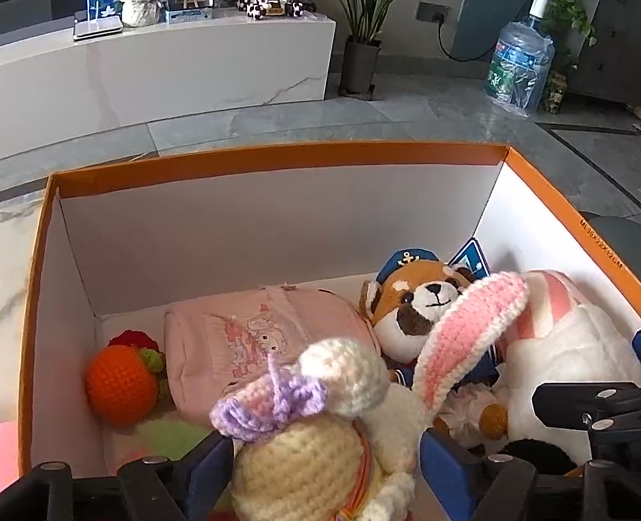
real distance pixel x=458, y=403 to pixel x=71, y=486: 188 mm
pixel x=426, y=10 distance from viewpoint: 1823 mm
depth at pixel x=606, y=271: 236 mm
